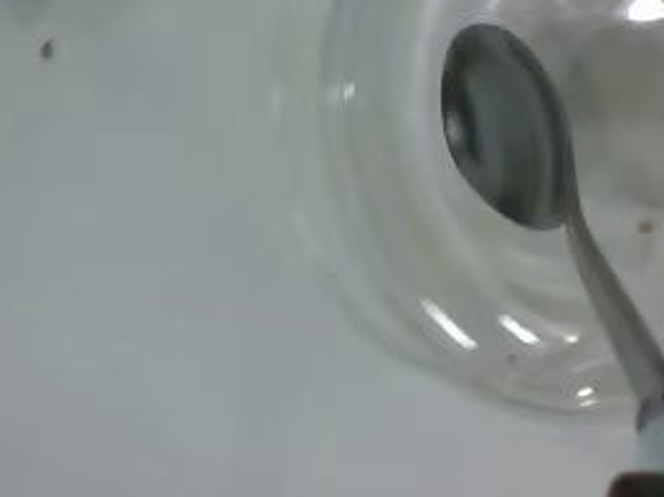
the spot at pixel column 622, row 62 depth from viewpoint: 8.5 inches.
estimated depth of the lid at column 581, row 128: 8.7 inches.
range to the spot at pixel column 571, row 232: 8.5 inches.
depth to the spot at pixel column 64, row 287: 12.7 inches.
the spot at pixel column 622, row 62 to the lid at column 581, row 128 straight line: 0.5 inches.
the spot at pixel column 530, row 90 depth (from camera): 8.7 inches.
